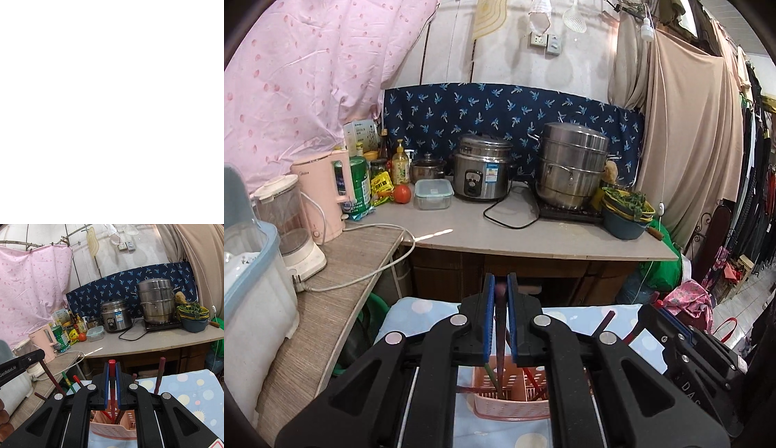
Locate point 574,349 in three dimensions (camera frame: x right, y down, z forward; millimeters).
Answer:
(25, 43, 60)

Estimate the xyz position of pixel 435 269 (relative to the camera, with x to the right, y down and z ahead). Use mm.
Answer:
(-254, 176, 781)

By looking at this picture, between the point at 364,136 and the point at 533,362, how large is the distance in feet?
3.660

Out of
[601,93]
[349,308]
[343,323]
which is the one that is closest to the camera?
[343,323]

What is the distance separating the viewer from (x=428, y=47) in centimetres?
82.7

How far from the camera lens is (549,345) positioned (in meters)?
0.065

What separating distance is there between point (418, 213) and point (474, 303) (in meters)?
0.714

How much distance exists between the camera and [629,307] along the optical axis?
1.528 ft

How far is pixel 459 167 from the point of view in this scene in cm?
81.6

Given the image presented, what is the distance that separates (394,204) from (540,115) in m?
0.796

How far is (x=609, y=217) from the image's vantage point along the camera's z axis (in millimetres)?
752

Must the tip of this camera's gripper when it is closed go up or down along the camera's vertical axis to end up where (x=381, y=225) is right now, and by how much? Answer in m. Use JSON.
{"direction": "up", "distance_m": 0.030}

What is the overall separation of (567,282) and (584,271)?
156 mm

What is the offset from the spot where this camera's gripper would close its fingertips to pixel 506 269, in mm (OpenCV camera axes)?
(24, 133, 630)

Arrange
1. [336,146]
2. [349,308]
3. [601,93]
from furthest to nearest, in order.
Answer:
[601,93]
[336,146]
[349,308]

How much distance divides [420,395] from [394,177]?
979 mm

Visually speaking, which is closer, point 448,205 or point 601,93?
point 448,205

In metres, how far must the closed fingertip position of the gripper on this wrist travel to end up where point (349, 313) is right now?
0.360

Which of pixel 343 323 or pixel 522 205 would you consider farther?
pixel 522 205

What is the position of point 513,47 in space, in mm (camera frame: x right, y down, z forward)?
(69, -958, 860)

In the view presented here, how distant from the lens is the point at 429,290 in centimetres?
83.2

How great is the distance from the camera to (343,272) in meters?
0.383

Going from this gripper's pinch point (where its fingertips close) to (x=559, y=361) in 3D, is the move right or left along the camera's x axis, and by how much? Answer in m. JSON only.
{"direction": "right", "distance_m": 0.019}

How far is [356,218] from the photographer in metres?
0.617

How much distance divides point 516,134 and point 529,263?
647mm

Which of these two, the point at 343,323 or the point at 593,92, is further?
the point at 593,92

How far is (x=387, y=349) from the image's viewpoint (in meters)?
0.058
